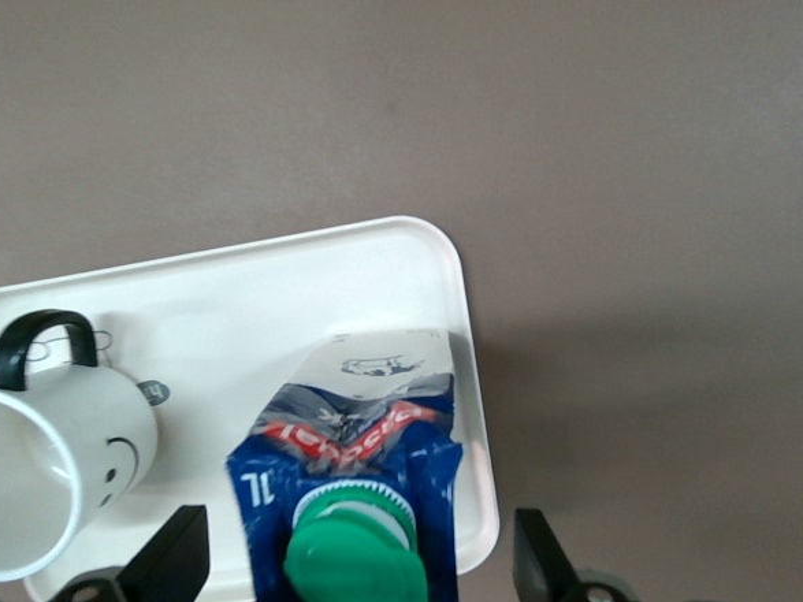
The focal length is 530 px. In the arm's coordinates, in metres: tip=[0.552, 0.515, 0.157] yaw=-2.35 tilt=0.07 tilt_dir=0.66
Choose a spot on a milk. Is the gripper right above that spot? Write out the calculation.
Milk: at (357, 534)
Spot straight below the gripper: (366, 523)
Error right in the picture ≈ 0.004 m
Error up in the picture ≈ 0.019 m (measured in the arm's xy plane; from this camera angle, the point appears below the landing spot)
Picture right, in the arm's axes = (cos(yaw), sin(yaw)) = (cos(-2.35), sin(-2.35)) = (-0.703, -0.711)
Picture up, in the arm's axes = (-sin(yaw), cos(yaw)) = (0.711, -0.703)
Move = error right * picture right + error up * picture up = 0.004 * (-0.703, -0.711) + 0.019 * (0.711, -0.703) = (0.011, -0.016) m
Target = tip + move = (0.552, 0.515) + (0.011, -0.016) = (0.563, 0.499) m
Distance to move = sqrt(0.011^2 + (-0.016)^2) = 0.019 m
Lined up (within 0.02 m)? 0.019 < 0.02, so yes
